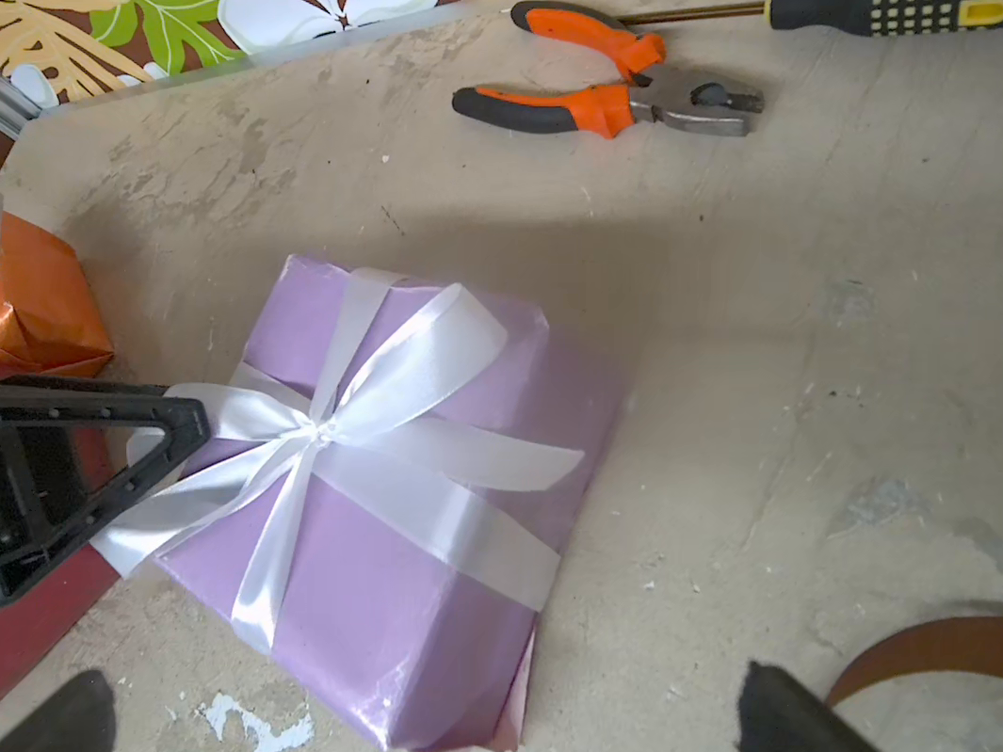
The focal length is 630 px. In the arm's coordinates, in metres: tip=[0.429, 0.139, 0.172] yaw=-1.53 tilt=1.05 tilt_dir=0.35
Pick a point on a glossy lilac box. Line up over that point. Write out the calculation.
Glossy lilac box: at (399, 638)
Where the gripper would land: (643, 717)
Gap right in the picture ≈ -0.055 m
Gap up in the picture ≈ 0.018 m
Picture right, in the arm's axes = (cos(yaw), sin(yaw)) = (cos(-1.53), sin(-1.53)) = (0.041, -0.999)
Picture up, in the arm's axes = (-sin(yaw), cos(yaw)) = (0.999, 0.041)
Move = gap right × picture right + gap up × picture up = -0.055 × (0.041, -0.999) + 0.018 × (0.999, 0.041) = (0.016, 0.056) m
Goal = tip + move = (0.429, 0.139) + (0.016, 0.056) = (0.445, 0.195) m
Length of the move = √(0.016² + 0.056²) = 0.058 m
Lined up before moving (within 0.02 m)? 0.058 ≥ 0.02, so no
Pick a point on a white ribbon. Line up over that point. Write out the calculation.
White ribbon: at (405, 461)
Where the gripper would land: (643, 717)
Gap right in the picture ≈ -0.049 m
Gap up in the picture ≈ 0.067 m
Picture right, in the arm's axes = (cos(yaw), sin(yaw)) = (cos(-1.53), sin(-1.53)) = (0.041, -0.999)
Picture up, in the arm's axes = (-sin(yaw), cos(yaw)) = (0.999, 0.041)
Move = gap right × picture right + gap up × picture up = -0.049 × (0.041, -0.999) + 0.067 × (0.999, 0.041) = (0.065, 0.052) m
Goal = tip + move = (0.429, 0.139) + (0.065, 0.052) = (0.494, 0.191) m
Length of the move = √(0.065² + 0.052²) = 0.083 m
Lined up before moving (within 0.02 m)? 0.083 ≥ 0.02, so no
